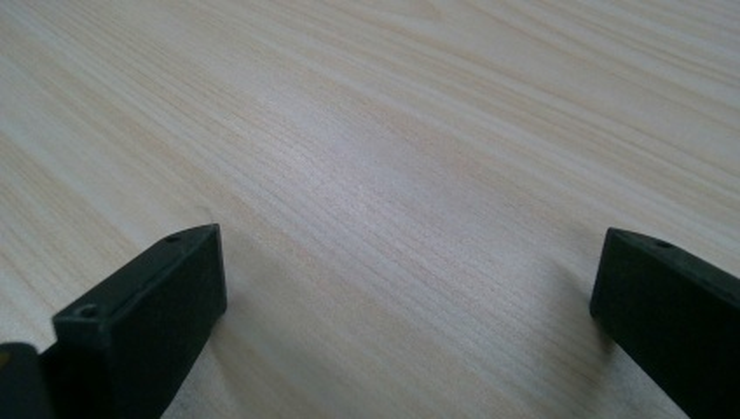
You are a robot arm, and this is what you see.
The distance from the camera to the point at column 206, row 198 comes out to 113 mm.
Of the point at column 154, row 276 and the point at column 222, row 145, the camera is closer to the point at column 154, row 276.
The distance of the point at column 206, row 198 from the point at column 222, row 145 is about 19 mm.
